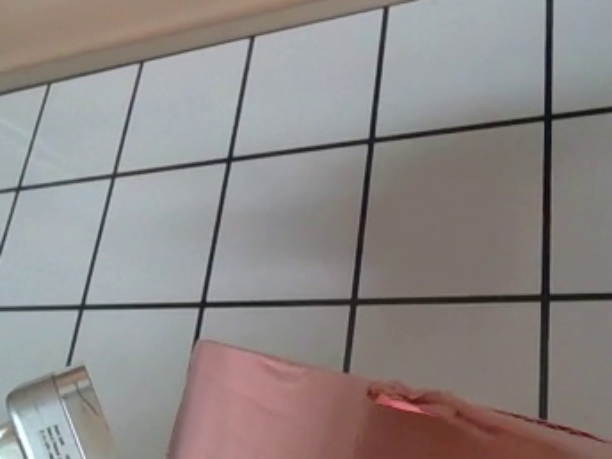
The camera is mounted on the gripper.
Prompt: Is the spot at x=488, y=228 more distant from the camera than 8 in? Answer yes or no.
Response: yes

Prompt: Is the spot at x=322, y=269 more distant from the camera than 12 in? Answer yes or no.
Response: yes

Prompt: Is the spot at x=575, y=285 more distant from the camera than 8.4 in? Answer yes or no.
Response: yes

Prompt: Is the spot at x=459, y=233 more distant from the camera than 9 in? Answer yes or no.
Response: yes

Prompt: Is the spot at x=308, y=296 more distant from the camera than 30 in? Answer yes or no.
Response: no

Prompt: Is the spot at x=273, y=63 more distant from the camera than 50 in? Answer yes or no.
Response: no

